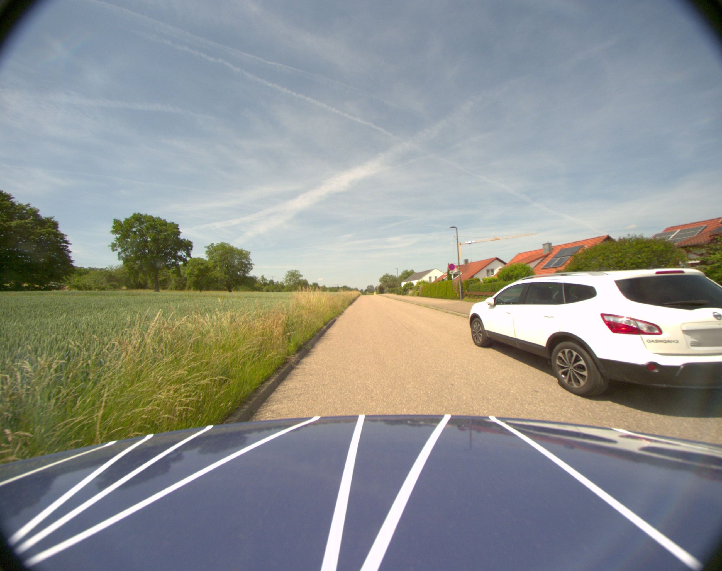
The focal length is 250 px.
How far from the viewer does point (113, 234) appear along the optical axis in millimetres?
58676

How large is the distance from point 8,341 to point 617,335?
8.48 meters

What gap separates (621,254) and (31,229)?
5455 cm

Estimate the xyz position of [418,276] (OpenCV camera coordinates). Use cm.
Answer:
(1571, -314, 7066)

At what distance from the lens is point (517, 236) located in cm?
7510

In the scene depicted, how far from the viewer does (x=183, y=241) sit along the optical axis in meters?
66.3

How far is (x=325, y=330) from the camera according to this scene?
9.45 metres

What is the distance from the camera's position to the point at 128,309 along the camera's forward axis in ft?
31.9

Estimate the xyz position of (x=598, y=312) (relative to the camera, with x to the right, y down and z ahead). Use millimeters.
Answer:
(2910, 295, 3130)

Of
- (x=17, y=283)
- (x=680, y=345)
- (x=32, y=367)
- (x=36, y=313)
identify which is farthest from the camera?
(x=17, y=283)

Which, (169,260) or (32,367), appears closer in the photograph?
(32,367)

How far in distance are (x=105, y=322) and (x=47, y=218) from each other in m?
44.6

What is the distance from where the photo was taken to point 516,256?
3901 cm

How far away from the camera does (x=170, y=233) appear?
62323 mm

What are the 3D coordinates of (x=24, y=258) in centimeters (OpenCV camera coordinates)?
(-4238, -378, 3181)

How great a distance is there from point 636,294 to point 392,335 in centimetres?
632

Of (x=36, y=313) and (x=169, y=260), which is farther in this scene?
(x=169, y=260)

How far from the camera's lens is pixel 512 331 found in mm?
4610

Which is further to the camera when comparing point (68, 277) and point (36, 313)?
point (68, 277)

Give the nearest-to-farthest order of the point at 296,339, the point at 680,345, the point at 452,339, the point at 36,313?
the point at 680,345
the point at 296,339
the point at 452,339
the point at 36,313

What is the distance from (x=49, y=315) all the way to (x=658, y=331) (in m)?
14.2

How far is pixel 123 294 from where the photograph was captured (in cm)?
2020

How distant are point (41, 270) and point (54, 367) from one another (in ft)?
152
